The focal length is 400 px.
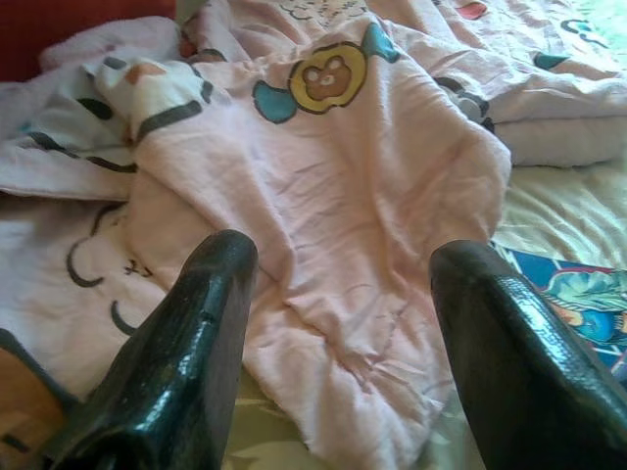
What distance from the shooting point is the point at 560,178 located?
41.3 cm

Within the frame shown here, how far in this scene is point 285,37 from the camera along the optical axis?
52.0 centimetres

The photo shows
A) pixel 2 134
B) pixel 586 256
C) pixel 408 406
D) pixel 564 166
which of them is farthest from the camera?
pixel 564 166

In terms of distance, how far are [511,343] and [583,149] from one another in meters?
0.45

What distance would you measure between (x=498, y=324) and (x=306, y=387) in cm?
18.5

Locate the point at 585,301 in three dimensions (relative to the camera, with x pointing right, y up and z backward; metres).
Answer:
(0.205, -0.050, -0.300)

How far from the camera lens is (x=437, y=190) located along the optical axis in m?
0.29

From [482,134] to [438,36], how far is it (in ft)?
1.21

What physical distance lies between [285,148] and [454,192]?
0.14 meters

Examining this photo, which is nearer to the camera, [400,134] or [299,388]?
[299,388]

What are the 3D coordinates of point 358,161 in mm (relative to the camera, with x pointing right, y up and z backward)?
(34, 60, -318)

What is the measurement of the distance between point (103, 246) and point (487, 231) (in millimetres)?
255

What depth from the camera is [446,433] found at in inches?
9.56

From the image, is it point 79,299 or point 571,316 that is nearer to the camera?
point 79,299

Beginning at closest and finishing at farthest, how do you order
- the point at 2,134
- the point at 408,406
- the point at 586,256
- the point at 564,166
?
the point at 408,406 → the point at 2,134 → the point at 586,256 → the point at 564,166

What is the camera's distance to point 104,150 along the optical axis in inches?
11.90

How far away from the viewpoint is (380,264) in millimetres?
284

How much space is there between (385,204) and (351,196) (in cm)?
3.0

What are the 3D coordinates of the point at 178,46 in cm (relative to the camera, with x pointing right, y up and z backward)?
(-17.1, 23.7, -49.3)

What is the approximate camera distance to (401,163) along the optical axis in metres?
0.30

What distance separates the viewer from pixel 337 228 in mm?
301

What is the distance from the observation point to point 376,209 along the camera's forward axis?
0.29 metres
